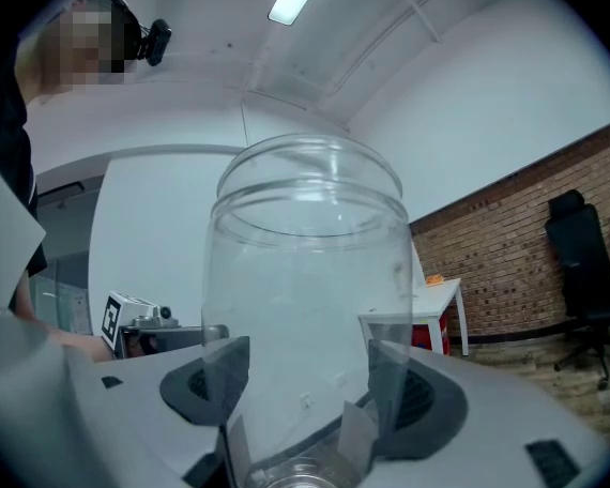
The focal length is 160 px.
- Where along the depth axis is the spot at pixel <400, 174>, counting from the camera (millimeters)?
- 1488 mm.
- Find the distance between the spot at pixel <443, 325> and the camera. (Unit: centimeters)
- 95.3 cm.
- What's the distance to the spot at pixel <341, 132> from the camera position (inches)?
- 73.1 in.
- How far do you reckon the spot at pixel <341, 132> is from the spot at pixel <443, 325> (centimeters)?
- 237.8 cm.
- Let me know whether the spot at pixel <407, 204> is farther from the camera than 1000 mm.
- Yes.
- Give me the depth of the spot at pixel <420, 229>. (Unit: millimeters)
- 1498 mm.
